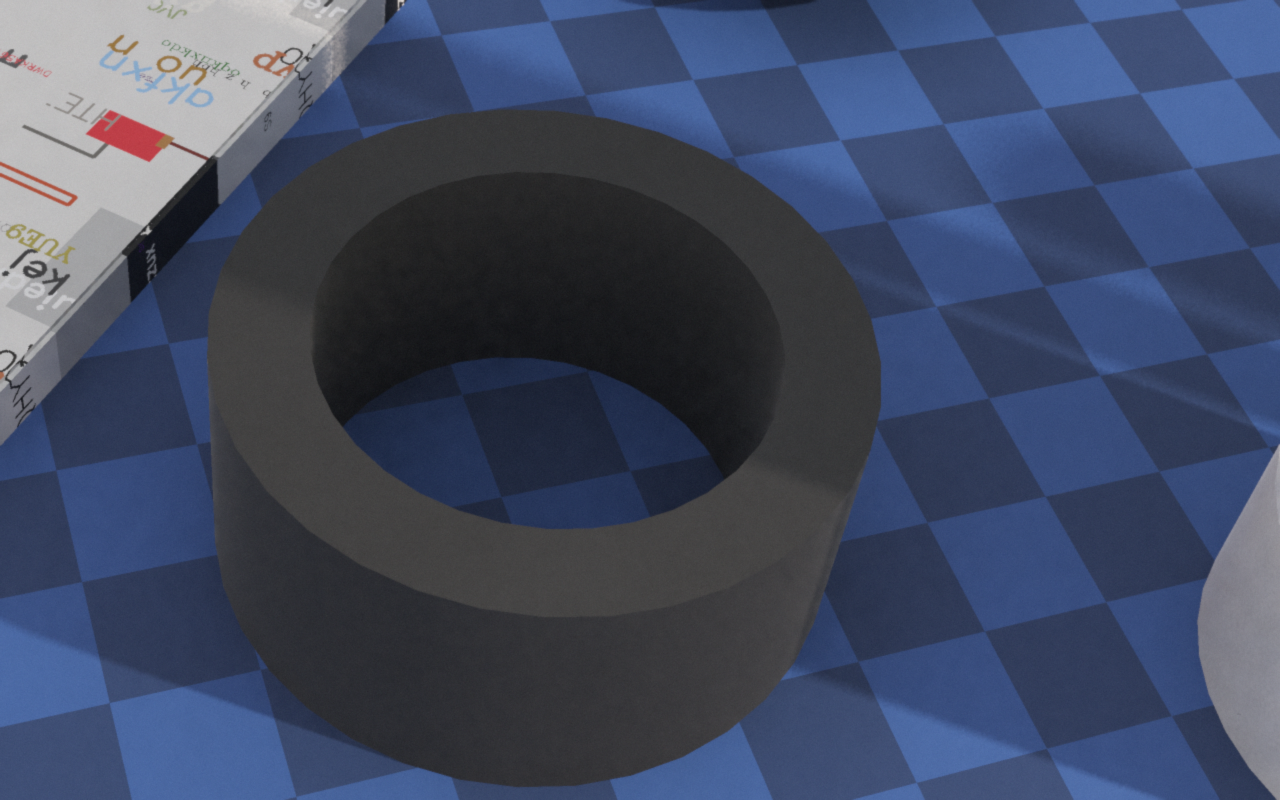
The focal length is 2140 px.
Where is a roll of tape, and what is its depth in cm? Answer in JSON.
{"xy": [574, 284], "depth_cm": 38.6}
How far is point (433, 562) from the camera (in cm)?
31.0
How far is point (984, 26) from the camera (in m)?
0.484
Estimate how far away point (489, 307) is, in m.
0.390
